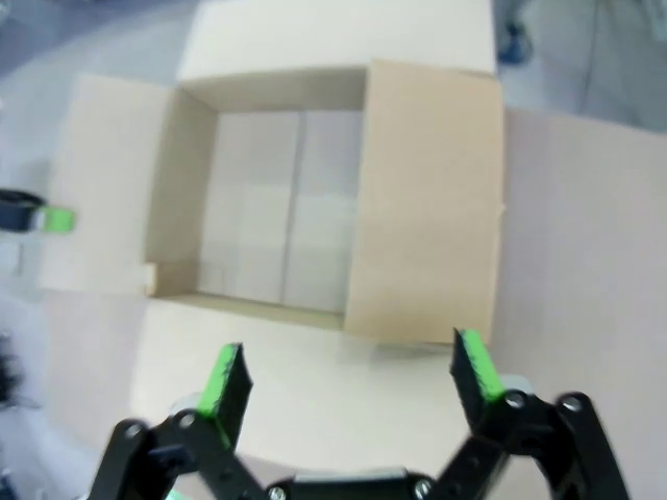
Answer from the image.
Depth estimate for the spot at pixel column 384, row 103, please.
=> approx. 303 millimetres
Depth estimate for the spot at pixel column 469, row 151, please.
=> approx. 301 millimetres
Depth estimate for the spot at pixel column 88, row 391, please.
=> approx. 536 millimetres
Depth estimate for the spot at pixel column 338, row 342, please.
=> approx. 330 millimetres
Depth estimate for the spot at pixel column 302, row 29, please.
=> approx. 349 millimetres
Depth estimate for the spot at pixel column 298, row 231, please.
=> approx. 450 millimetres
